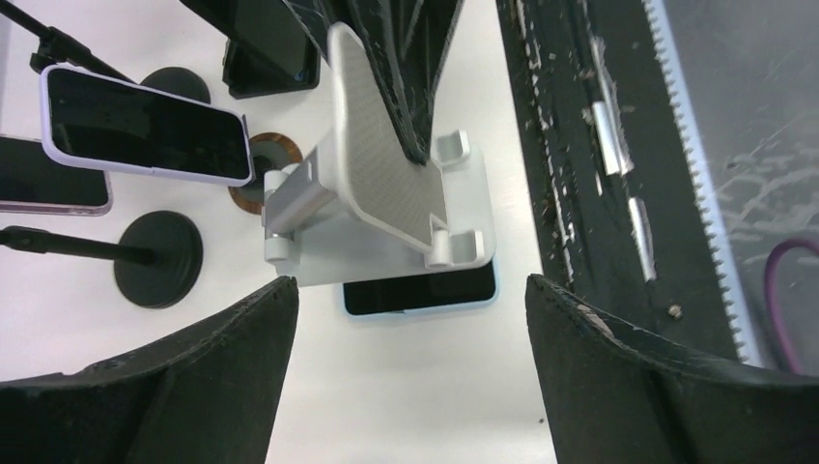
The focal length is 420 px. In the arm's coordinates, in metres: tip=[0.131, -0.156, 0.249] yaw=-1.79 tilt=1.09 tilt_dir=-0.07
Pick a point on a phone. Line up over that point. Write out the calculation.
Phone: at (124, 128)
Going straight down, the gripper lands at: (484, 302)
Offset right in the image ≈ -0.248 m
Offset up in the image ≈ 0.129 m
Image right, in the arm's axes = (cos(yaw), sin(yaw)) = (cos(-1.79), sin(-1.79)) = (-0.217, -0.976)
Image up, in the arm's axes = (-sin(yaw), cos(yaw)) = (0.976, -0.217)
Move = offset right · image right + offset up · image up = -0.248 · (-0.217, -0.976) + 0.129 · (0.976, -0.217) = (0.180, 0.214) m
Goal = tip + move = (0.131, -0.156) + (0.180, 0.214) = (0.311, 0.058) m
Distance to move = √(0.180² + 0.214²) = 0.280 m
Lined up already (within 0.02 m)? 0.280 ≥ 0.02, so no
